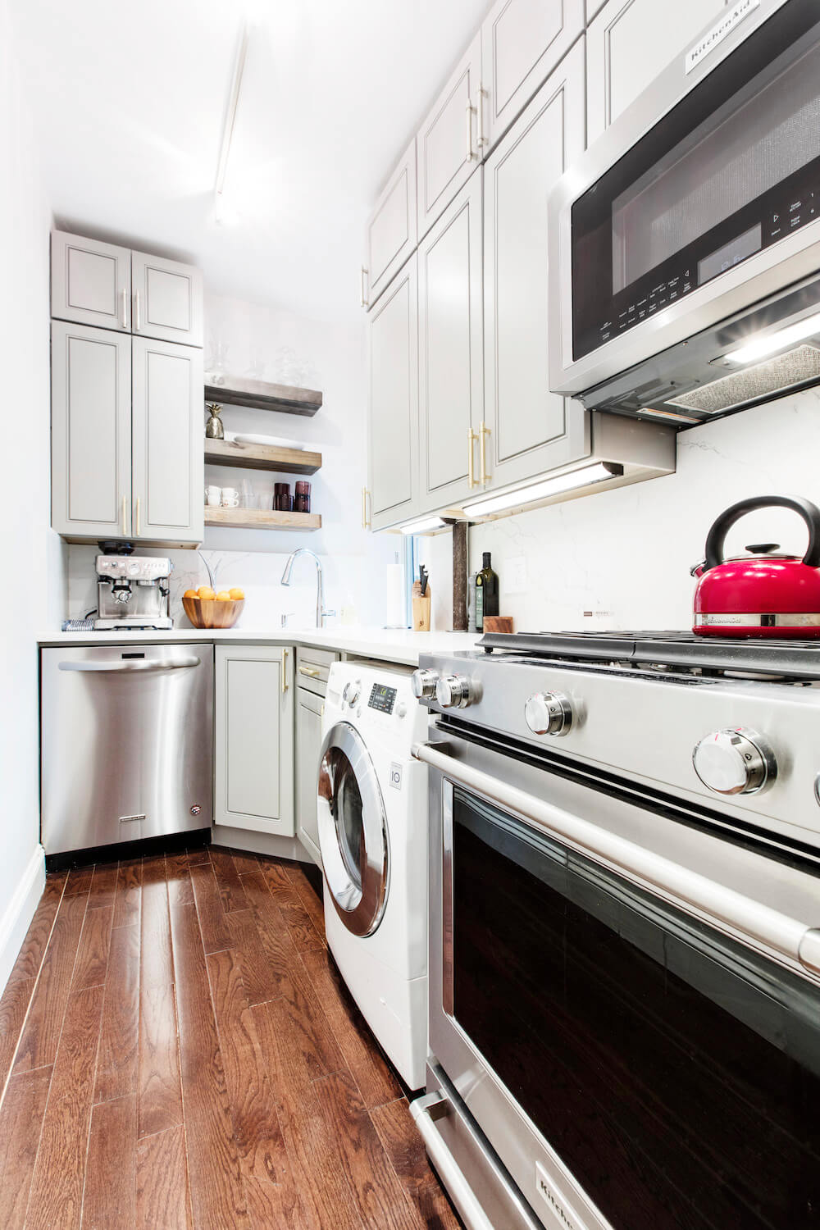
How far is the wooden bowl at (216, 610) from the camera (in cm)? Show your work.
Endpoints: (181, 602), (243, 605)
Real size: about 30.0 cm
Size in the image = sqrt((243 - 181)^2 + (605 - 602)^2) = 62 px
Focal length: about 580 px
Depth = focal length * real size / size in the image = 580 * 30.0 / 62 = 280.6 cm
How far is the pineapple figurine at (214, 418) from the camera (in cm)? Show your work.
Endpoints: (214, 402), (214, 439)
Real size: about 19.2 cm
Size in the image = 439 - 402 = 37 px
Depth = focal length * real size / size in the image = 580 * 19.2 / 37 = 301.0 cm
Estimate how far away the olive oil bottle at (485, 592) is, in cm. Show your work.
Endpoints: (483, 553), (482, 631)
Real size: about 27.2 cm
Size in the image = sqrt((483 - 482)^2 + (631 - 553)^2) = 78 px
Depth = focal length * real size / size in the image = 580 * 27.2 / 78 = 202.3 cm
